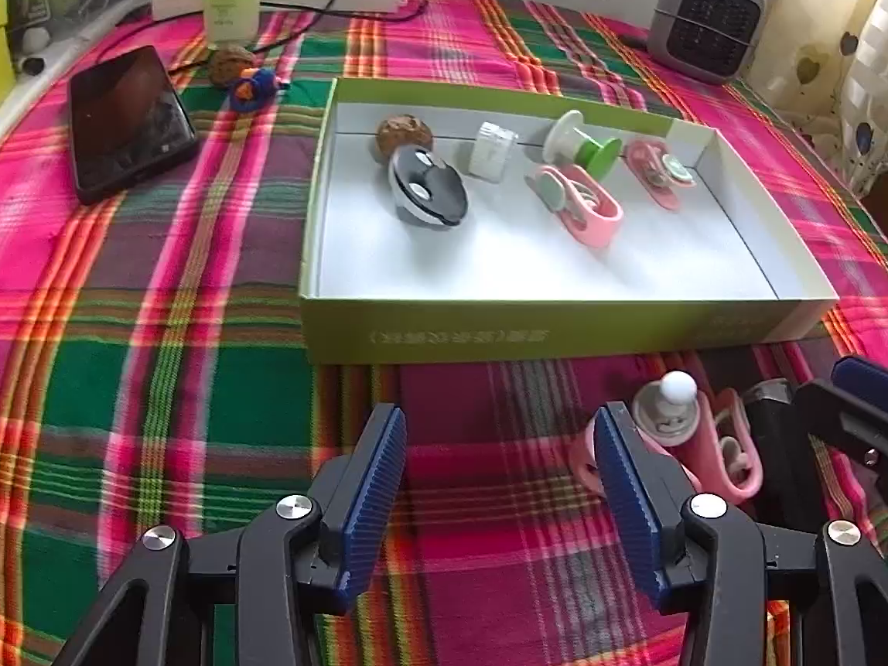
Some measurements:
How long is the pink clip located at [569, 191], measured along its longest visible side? 5.0cm
